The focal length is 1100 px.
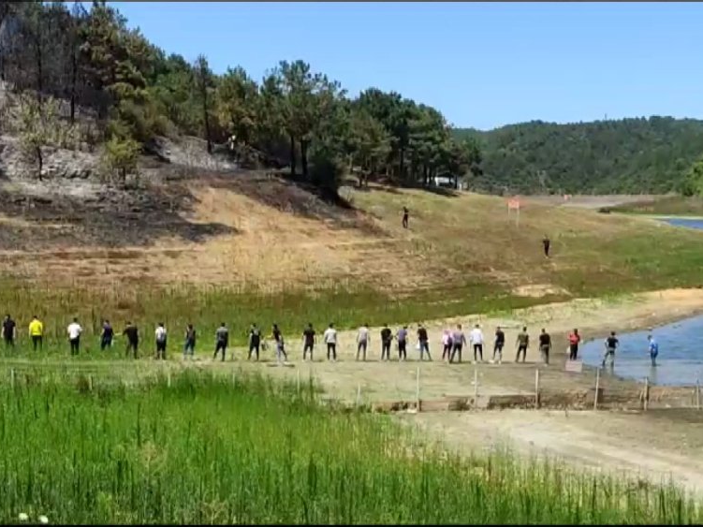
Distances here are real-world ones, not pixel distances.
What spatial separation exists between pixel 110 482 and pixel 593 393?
20712mm

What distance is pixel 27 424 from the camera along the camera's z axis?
20425 millimetres

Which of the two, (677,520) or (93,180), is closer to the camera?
(677,520)

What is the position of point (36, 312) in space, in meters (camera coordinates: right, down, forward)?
(-13.34, 2.06, 46.26)

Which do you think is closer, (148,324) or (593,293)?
(148,324)

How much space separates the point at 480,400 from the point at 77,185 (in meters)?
41.6

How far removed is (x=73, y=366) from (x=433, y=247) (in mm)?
43346

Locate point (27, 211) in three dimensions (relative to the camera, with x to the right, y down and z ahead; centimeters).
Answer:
(-1791, -290, 6048)

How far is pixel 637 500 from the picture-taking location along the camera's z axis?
1757cm

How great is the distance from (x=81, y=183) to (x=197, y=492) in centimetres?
5467

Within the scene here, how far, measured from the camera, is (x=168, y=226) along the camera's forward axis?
6304 centimetres

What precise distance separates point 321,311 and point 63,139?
28.2m

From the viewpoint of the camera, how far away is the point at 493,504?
600 inches

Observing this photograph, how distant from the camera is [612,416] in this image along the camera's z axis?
3116cm

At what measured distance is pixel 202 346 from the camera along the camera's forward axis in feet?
136

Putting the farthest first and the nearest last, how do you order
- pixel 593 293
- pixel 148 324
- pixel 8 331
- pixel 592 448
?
pixel 593 293 → pixel 148 324 → pixel 8 331 → pixel 592 448

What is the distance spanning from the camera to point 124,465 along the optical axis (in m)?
16.9

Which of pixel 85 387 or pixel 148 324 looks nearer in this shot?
pixel 85 387

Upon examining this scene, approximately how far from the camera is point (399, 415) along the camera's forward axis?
2977cm

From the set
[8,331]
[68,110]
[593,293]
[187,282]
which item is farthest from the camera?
[68,110]

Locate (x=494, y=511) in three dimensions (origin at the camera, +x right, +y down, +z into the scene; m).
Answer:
(1.89, 3.27, 14.56)

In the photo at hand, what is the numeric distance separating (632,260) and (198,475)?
6587 cm

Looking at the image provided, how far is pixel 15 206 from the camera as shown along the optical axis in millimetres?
60655
